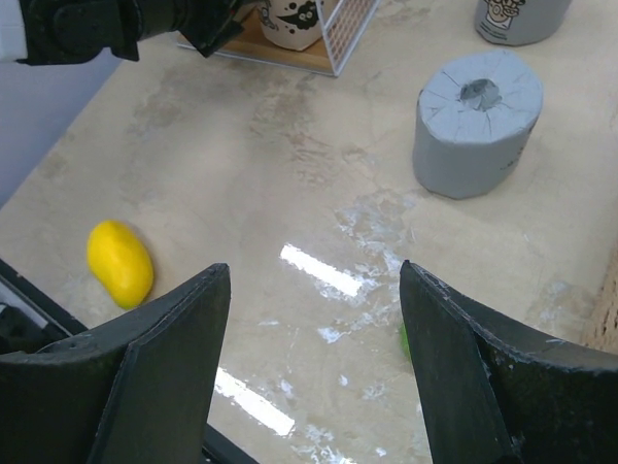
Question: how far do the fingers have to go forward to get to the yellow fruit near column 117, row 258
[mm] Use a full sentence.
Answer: The along-axis distance from the fingertips to the yellow fruit near column 117, row 258 works out to 183 millimeters.

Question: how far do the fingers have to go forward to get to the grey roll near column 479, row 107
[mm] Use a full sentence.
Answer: The along-axis distance from the fingertips to the grey roll near column 479, row 107 works out to 239 millimeters.

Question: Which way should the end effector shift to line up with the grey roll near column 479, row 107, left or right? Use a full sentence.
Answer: The side of the gripper that the grey roll near column 479, row 107 is on is the right.

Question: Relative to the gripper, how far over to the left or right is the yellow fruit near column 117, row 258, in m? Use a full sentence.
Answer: The side-to-side move that centers the gripper on the yellow fruit near column 117, row 258 is 0.228 meters left.

